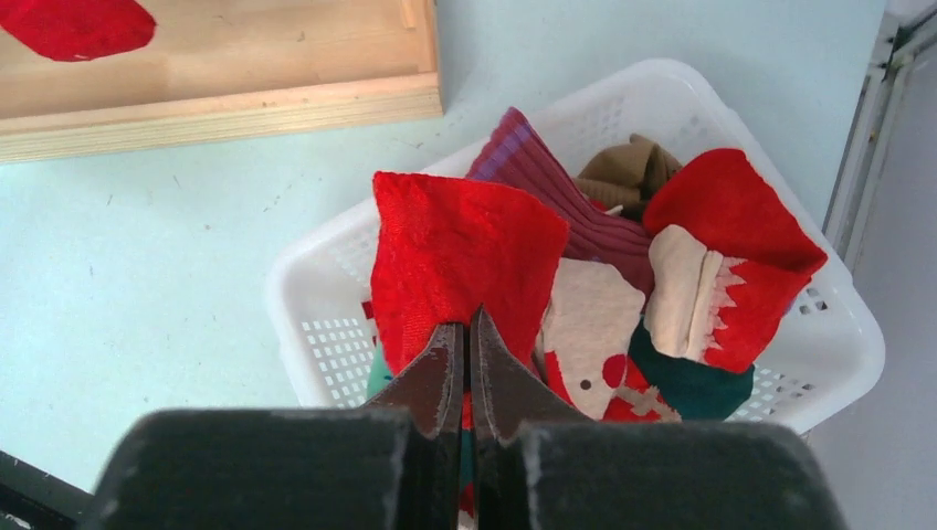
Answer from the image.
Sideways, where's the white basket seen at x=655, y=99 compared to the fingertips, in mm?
Right 140 millimetres

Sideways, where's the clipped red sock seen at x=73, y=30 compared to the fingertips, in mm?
Left 250 millimetres

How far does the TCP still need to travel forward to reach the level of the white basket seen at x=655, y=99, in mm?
239 millimetres

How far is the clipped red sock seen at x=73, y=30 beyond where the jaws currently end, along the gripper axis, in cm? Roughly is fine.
22 centimetres

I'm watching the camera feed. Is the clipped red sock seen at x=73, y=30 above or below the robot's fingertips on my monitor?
Above

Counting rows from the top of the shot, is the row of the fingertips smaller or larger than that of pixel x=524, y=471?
Smaller

